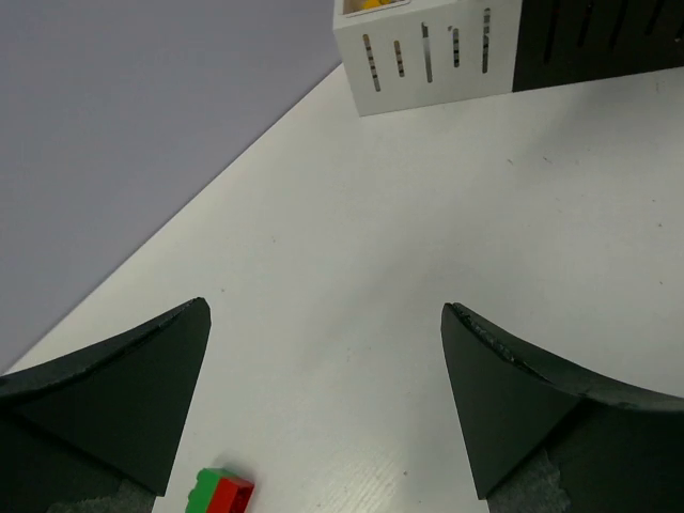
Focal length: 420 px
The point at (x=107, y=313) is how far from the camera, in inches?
Around 19.9 in
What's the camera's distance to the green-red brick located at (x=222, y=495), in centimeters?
Around 34.3 cm
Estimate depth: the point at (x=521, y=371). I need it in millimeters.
Around 86 mm
